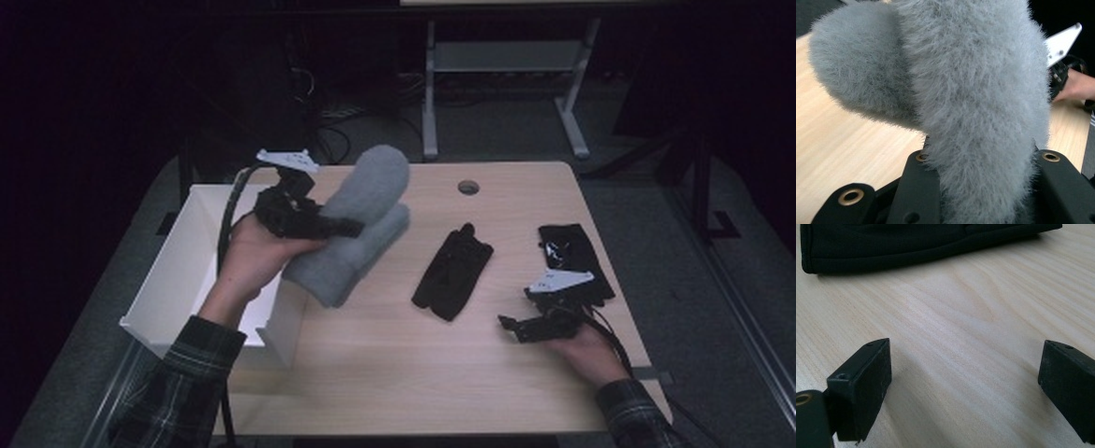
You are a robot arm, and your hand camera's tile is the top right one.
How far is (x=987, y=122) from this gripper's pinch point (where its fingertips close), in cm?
4.7

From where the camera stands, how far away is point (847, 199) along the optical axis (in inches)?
2.50

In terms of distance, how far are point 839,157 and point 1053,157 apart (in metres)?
0.310

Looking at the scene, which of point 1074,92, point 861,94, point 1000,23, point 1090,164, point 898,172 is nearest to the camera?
point 1000,23

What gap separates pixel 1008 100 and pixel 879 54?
0.055 metres

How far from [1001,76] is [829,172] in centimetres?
30.9

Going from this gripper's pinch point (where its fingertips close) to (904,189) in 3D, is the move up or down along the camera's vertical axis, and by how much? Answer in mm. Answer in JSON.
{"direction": "down", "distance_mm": 17}

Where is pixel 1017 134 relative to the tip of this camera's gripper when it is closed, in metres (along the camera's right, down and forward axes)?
(0.008, 0.000, -0.045)

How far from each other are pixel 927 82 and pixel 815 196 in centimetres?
29.2

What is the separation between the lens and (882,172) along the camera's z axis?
30.9 centimetres

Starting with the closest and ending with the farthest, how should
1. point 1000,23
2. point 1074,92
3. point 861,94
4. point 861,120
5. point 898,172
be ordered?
point 1000,23 < point 861,94 < point 898,172 < point 861,120 < point 1074,92

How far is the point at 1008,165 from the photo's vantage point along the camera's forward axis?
66 millimetres

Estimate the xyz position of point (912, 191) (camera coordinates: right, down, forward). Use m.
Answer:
(-0.010, 0.024, 0.063)

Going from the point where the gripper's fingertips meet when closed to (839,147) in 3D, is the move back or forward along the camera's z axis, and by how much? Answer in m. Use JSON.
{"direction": "forward", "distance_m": 0.205}

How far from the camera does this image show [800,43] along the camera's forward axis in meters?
0.411

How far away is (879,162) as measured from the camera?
31.5 cm

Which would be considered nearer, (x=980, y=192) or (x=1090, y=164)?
(x=980, y=192)

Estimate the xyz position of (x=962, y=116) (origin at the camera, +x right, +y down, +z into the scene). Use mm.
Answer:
(5, 1, 67)

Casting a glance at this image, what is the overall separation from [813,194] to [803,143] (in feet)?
0.260

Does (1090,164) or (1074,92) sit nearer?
(1074,92)

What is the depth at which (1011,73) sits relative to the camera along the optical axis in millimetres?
67

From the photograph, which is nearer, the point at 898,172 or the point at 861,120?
the point at 898,172

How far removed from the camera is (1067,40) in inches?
12.69

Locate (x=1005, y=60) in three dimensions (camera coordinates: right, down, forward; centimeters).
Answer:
(2.0, -1.7, 6.6)

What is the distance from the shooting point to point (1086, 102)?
43.6 centimetres

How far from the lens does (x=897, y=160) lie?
323 millimetres

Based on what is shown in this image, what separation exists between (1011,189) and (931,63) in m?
0.050
